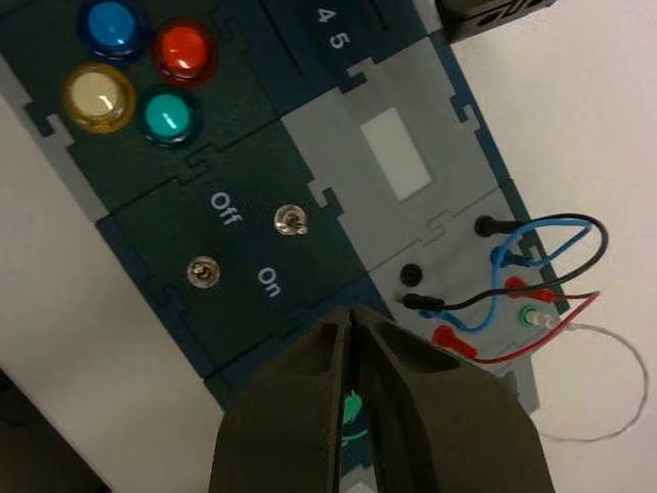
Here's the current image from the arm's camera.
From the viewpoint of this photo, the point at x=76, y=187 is 21.2 centimetres away.
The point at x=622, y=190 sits 39.9 centimetres from the camera.
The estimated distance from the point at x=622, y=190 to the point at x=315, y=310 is 32.7 centimetres.
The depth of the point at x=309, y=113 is 23.6 centimetres.
